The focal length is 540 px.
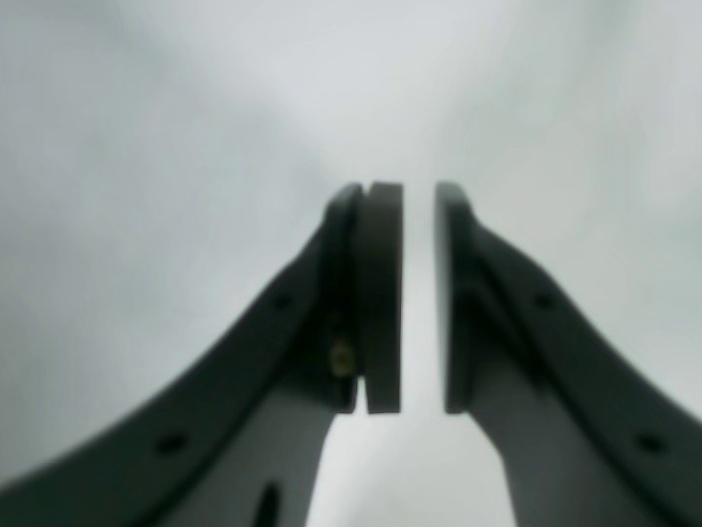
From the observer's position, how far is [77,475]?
57 mm

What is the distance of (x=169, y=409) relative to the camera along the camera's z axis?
0.217 ft

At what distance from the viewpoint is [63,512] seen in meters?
0.05

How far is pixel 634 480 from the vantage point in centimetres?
5.0

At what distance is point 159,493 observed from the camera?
0.05 metres

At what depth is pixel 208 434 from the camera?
0.06 metres

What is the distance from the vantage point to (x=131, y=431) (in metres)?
0.06

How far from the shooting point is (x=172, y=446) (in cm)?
6.1
